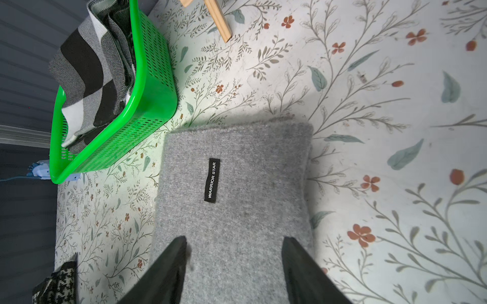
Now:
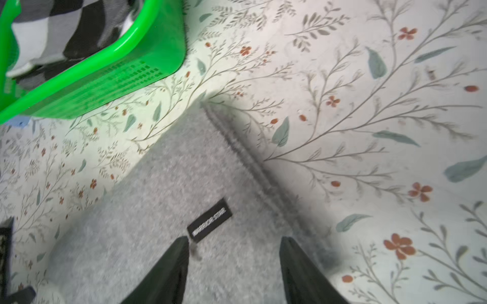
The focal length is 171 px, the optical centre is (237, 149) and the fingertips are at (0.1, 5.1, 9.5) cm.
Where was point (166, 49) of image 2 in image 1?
[161, 102]
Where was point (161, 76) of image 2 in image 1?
[163, 122]
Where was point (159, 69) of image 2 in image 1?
[158, 119]
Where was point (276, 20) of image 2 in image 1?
[238, 59]
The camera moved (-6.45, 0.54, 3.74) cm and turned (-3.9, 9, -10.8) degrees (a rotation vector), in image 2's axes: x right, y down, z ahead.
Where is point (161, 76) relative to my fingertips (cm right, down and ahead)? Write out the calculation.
In image 1: (163, 122)
Lens distortion: small
Without the rotation = (163, 122) rotated by (3.9, -9, 10.8) degrees = (135, 90)
Shift in x = 135 − 161 = -26 px
Pixels from centre = 135 − 237 = -102 px
Depth = (focal length × move right − pixels from centre × move ahead) ÷ shift = (171 × (-6.45) − (-102) × 3.74) ÷ (-26) = (-1102.95 − (-381.48)) ÷ (-26) = -721.47 ÷ (-26) = 27.7 cm
Right of the camera ≈ -12.2 cm
Down from the camera ≈ -11.0 cm
Offset = (right, down, depth) − fingertips = (-12.2, -11.0, 27.7) − (0.1, 5.1, 9.5) = (-12.3, -16.1, 18.2) cm
Between the fingers? no
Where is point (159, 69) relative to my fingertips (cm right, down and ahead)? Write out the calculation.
In image 1: (158, 119)
Lens distortion: small
Without the rotation = (158, 119) rotated by (3.9, -9, 10.8) degrees = (130, 85)
Shift in x = 130 − 159 = -29 px
Pixels from centre = 130 − 237 = -107 px
Depth = (focal length × move right − pixels from centre × move ahead) ÷ shift = (171 × (-6.45) − (-107) × 3.74) ÷ (-29) = (-1102.95 − (-400.18)) ÷ (-29) = -702.77 ÷ (-29) = 24.2 cm
Right of the camera ≈ -11.0 cm
Down from the camera ≈ -10.6 cm
Offset = (right, down, depth) − fingertips = (-11.0, -10.6, 24.2) − (0.1, 5.1, 9.5) = (-11.1, -15.7, 14.7) cm
Between the fingers? no
